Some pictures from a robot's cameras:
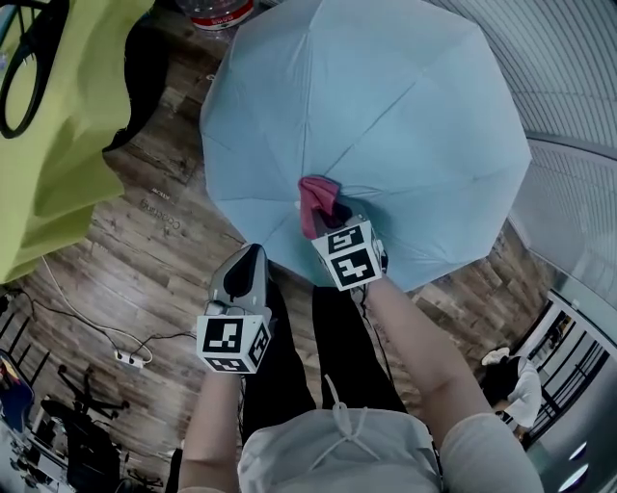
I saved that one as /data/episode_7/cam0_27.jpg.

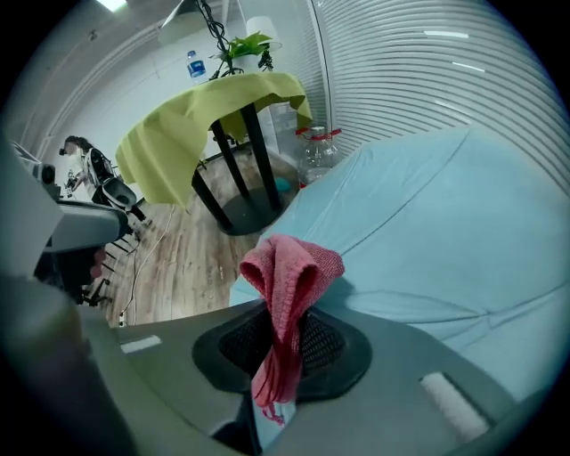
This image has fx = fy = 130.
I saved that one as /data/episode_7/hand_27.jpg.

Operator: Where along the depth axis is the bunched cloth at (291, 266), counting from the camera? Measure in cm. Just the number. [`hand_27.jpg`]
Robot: 8
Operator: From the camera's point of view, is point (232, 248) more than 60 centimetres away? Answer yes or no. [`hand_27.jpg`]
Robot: yes
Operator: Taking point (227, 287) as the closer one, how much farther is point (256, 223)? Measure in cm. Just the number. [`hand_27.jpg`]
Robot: 24
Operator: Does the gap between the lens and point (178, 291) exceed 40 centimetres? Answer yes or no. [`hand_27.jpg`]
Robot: yes
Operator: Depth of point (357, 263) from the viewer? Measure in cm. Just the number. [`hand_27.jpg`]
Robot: 13
